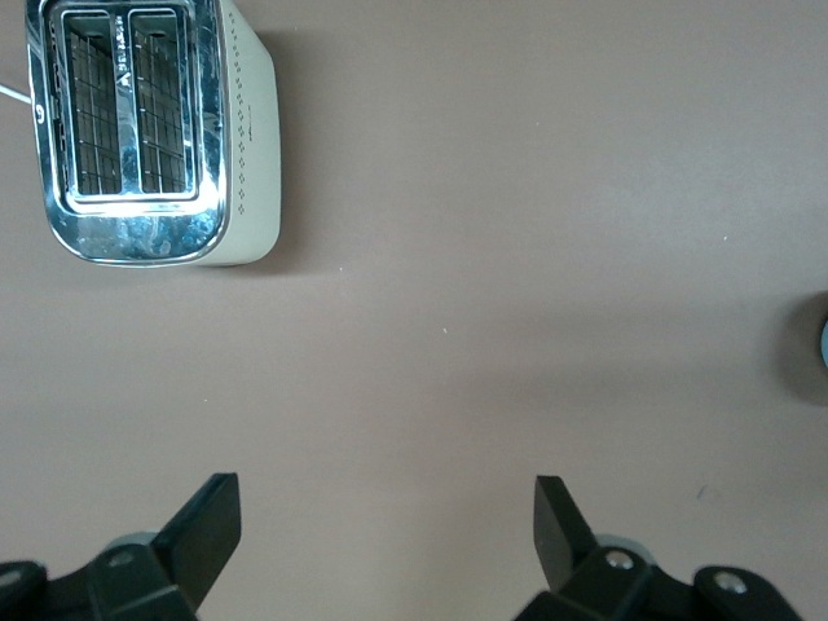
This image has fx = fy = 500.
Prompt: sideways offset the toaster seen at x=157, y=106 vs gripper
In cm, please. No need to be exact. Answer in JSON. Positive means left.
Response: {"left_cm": 21}

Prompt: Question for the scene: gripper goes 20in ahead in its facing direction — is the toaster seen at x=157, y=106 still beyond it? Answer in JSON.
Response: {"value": false}

